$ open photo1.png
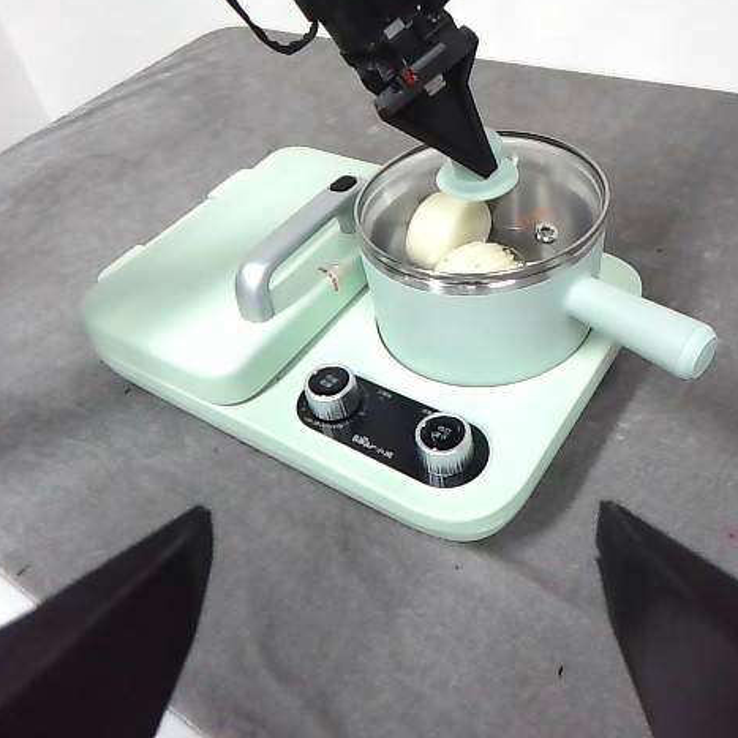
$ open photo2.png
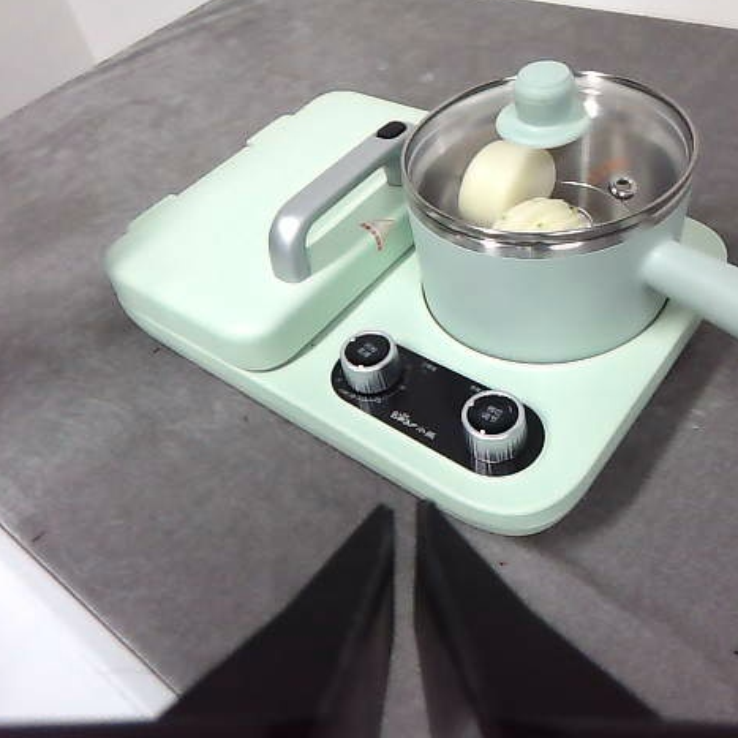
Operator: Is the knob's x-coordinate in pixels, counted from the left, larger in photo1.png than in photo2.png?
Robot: no
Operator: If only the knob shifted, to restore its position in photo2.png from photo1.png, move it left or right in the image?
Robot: right
